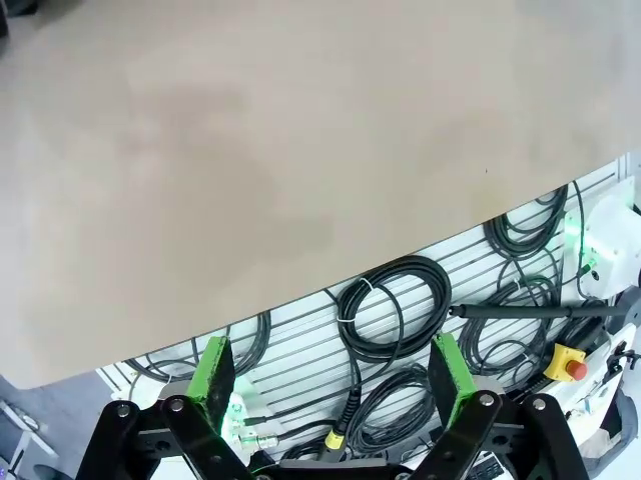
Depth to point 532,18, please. I'd estimate 0.252 m.
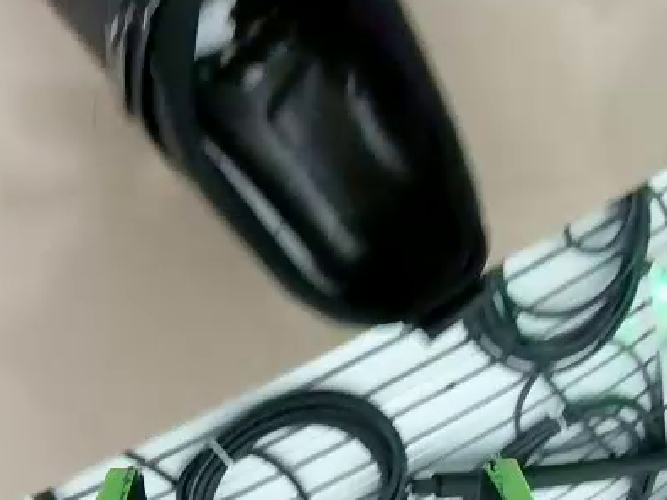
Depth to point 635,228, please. I'd estimate 0.453 m.
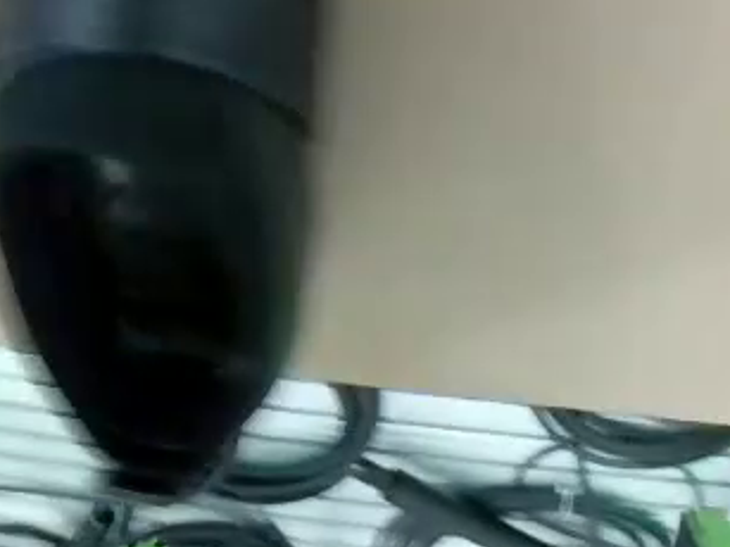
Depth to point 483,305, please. I'd estimate 0.282 m.
